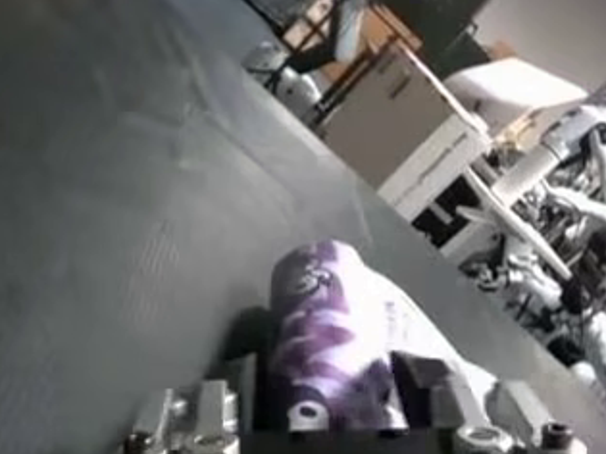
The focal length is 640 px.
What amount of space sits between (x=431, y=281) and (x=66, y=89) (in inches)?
13.91

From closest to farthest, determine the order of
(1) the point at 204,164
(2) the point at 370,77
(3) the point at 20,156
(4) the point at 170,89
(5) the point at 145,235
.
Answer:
(3) the point at 20,156
(5) the point at 145,235
(1) the point at 204,164
(4) the point at 170,89
(2) the point at 370,77

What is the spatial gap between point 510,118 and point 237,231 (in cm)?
227.8

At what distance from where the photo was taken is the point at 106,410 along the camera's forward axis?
18.4 centimetres

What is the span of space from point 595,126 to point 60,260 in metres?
2.973

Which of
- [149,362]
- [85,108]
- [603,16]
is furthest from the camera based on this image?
[603,16]

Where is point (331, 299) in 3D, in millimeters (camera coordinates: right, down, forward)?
(12, 30, 260)

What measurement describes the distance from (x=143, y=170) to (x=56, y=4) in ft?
0.456

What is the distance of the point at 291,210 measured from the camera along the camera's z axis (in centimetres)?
41.9

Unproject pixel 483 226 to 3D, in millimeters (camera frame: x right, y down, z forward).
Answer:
(452, -2, 1583)

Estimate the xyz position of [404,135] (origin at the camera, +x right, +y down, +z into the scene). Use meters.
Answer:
(0.231, -0.207, 1.437)

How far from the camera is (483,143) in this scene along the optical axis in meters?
1.334

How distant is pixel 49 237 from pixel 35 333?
0.046 meters

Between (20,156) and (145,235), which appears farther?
(145,235)

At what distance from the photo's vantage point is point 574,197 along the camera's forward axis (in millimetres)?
2720

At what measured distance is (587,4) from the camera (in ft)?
22.923

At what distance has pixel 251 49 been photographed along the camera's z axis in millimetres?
4726

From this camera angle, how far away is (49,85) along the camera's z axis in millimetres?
298

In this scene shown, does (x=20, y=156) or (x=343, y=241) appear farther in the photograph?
(x=343, y=241)

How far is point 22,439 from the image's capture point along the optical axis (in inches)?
6.16

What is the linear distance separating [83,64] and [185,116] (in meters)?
0.075

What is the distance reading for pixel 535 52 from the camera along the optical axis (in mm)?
7218

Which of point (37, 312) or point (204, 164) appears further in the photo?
point (204, 164)
